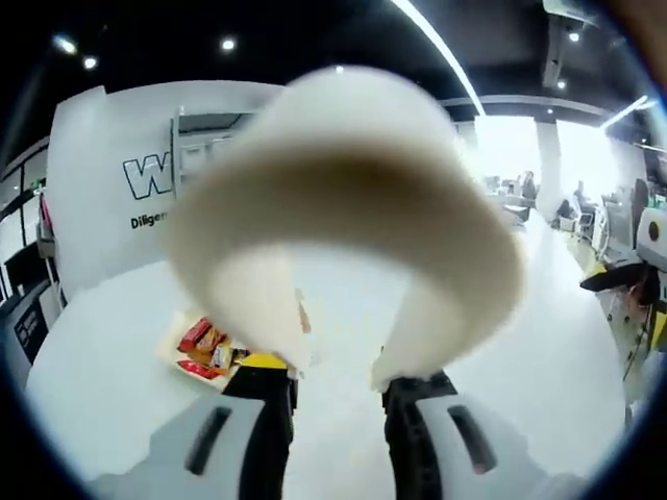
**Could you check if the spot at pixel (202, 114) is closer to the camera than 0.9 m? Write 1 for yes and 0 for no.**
0

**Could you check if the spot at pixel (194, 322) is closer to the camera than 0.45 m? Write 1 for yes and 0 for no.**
1

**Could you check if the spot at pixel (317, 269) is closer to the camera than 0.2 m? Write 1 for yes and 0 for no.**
0

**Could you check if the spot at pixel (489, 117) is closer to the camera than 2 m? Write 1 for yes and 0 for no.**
0

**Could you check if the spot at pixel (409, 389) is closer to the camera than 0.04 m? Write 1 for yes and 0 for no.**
0

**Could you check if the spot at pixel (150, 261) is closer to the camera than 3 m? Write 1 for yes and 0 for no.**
1

